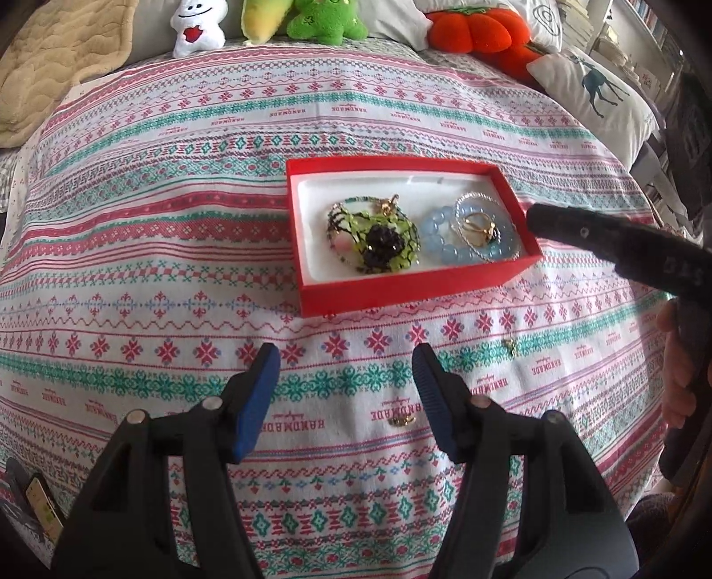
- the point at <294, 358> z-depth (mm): 165
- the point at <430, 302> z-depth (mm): 198
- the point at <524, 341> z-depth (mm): 192
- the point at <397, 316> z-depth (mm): 186
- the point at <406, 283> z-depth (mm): 156
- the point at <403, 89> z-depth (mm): 300
